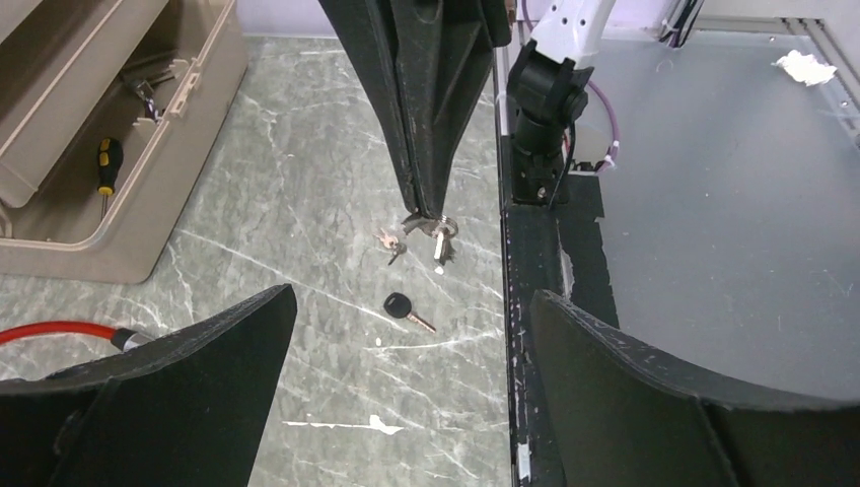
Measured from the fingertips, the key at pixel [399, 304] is 0.33 meters away.
